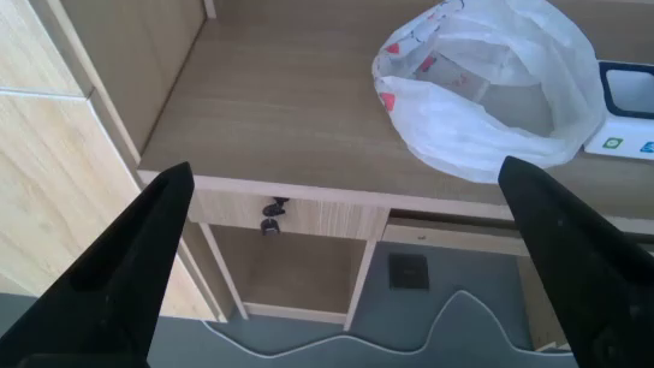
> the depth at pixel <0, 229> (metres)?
0.65 metres
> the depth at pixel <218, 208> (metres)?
0.55 metres
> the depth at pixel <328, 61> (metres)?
0.61 metres
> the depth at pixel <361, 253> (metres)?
0.72 metres
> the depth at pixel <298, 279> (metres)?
1.00 metres
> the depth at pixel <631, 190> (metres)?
0.51 metres
